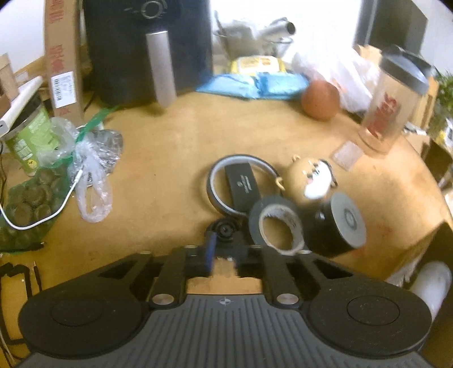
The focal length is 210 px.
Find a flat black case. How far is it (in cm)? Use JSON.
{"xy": [243, 185], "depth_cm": 23.6}
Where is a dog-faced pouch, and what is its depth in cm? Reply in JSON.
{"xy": [311, 178], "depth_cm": 20.8}
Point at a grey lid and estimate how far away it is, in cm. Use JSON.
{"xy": [349, 219], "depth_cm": 17.3}
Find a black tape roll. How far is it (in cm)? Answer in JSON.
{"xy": [275, 226], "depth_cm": 22.1}
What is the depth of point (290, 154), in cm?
29.5
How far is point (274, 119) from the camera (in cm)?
35.0
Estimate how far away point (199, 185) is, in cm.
25.6
